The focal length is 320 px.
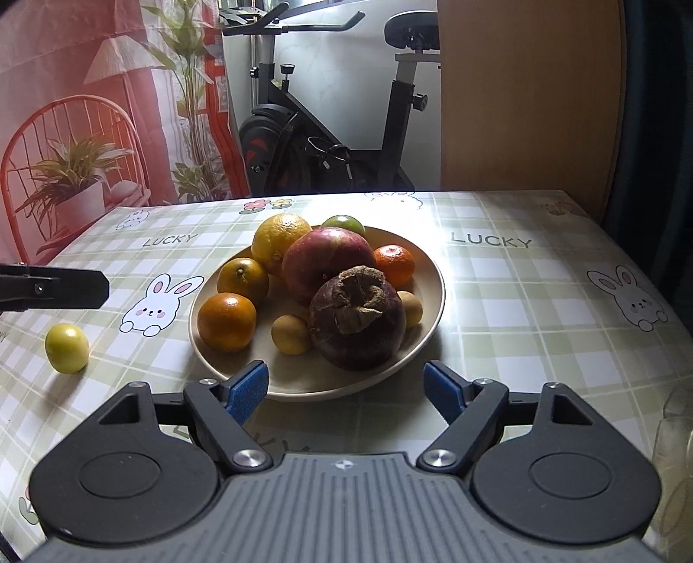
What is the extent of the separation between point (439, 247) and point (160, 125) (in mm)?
868

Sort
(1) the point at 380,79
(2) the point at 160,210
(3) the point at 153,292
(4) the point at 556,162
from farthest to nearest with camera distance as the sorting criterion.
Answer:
(1) the point at 380,79, (2) the point at 160,210, (4) the point at 556,162, (3) the point at 153,292

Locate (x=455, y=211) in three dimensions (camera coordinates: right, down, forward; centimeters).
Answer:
(13.8, -9.1, 37.8)

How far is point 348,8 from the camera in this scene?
0.92 metres

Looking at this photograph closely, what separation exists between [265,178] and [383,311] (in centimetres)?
126.4

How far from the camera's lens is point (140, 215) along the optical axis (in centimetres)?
50.6

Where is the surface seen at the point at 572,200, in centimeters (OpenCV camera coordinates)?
(36.0, -13.5, 40.4)

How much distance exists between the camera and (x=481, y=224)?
0.35 meters

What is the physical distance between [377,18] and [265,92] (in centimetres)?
52.9

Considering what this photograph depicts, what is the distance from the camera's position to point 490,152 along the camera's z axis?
1.569 ft

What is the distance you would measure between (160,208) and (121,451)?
57.5 centimetres

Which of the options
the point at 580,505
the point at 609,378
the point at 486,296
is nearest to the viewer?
the point at 580,505

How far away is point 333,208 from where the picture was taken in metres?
0.42

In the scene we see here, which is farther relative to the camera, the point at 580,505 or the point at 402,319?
the point at 402,319

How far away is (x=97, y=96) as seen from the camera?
0.52 meters

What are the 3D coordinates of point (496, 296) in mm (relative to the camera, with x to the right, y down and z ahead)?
(127, 9, 249)

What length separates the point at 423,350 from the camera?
0.21 meters

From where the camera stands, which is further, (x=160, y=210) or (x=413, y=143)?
(x=413, y=143)

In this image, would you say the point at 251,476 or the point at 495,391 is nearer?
the point at 251,476

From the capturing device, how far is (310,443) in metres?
0.17

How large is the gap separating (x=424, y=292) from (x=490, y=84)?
15.85 inches

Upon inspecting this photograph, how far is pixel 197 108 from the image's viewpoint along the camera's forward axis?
2.954ft

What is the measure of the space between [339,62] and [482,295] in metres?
1.28
